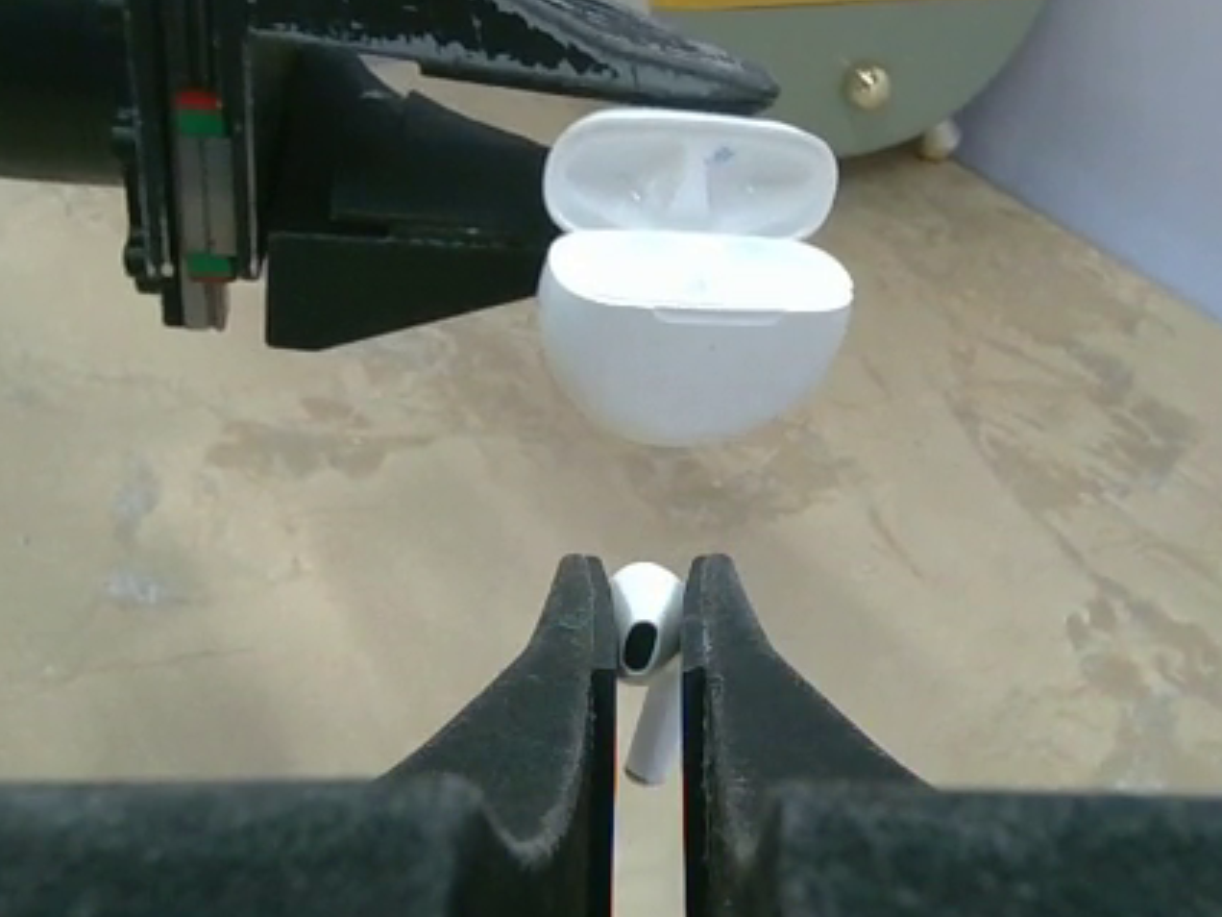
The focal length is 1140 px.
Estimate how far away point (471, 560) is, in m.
0.357
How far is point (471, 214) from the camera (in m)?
0.180
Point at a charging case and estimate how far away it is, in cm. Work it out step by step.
Position in the image: (690, 307)
Edge pixels: (689, 443), (704, 112)
Size in pixels = √((704 - 689)² + (443 - 112)²) = 331 px
Actual size ≈ 5.1 cm
Depth = focal length × actual size / size in pixels = 1140 × 5.1 / 331 = 17.6 cm
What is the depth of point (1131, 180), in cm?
57.0
